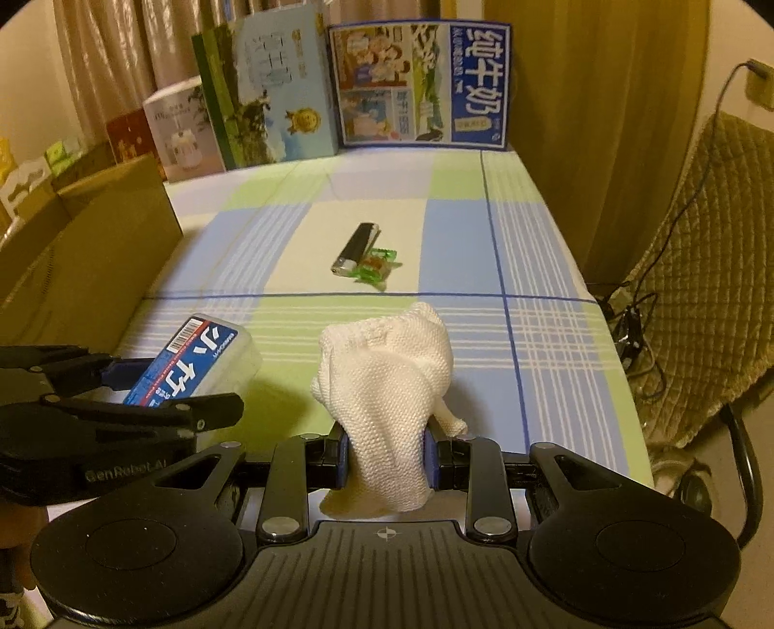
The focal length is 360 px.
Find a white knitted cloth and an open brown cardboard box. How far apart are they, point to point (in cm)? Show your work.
White knitted cloth: pixel (387, 382), depth ~ 13.0 cm
Open brown cardboard box: pixel (82, 262), depth ~ 24.7 cm
Difference in the image plane ~ 29.7 cm
Depth difference = 24.7 - 13.0 = 11.7 cm
Straight-line distance = sqrt(difference in the image plane**2 + depth difference**2) = sqrt(29.7**2 + 11.7**2) = 31.9 cm
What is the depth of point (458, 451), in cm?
9.9
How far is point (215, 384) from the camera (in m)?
0.18
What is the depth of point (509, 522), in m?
0.06
